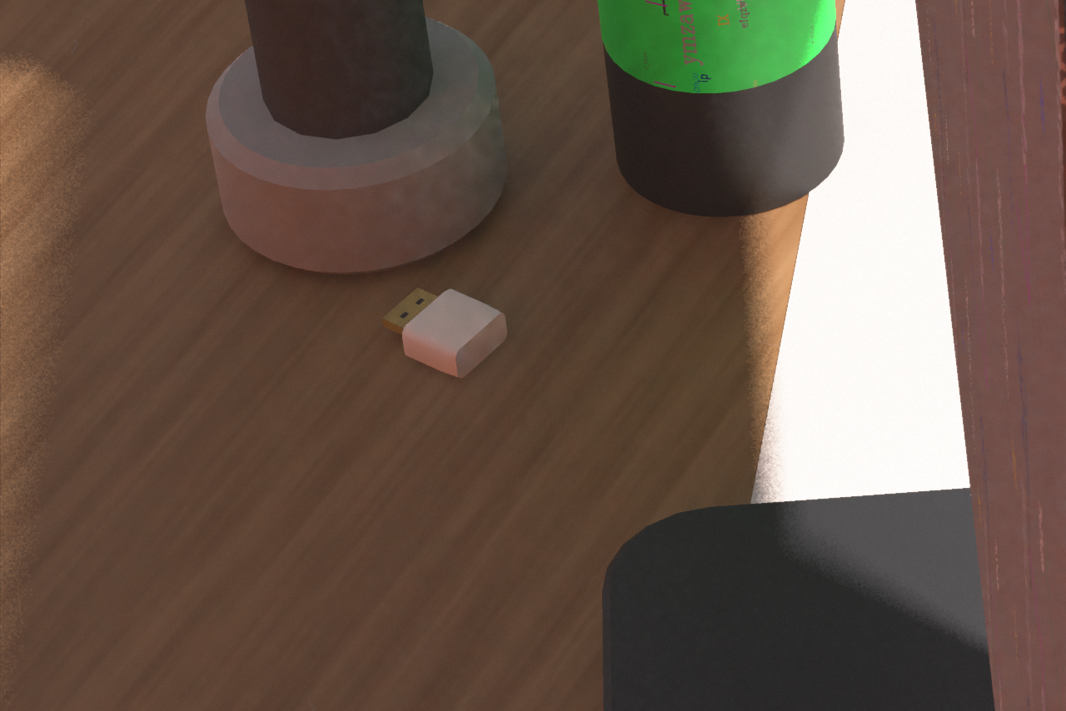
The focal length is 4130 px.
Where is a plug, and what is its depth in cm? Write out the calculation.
Position in the image: (447, 330)
Edge pixels: (396, 307), (492, 350)
Size in pixels = sqrt((492 - 396)^2 + (350 - 307)^2) = 105 px
Real size ≈ 2.8 cm
Distance = focal length * real size / size in pixels = 4130 * 2.8 / 105 = 110.1 cm
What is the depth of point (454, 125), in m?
1.045
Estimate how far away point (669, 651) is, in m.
0.929
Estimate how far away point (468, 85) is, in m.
1.056
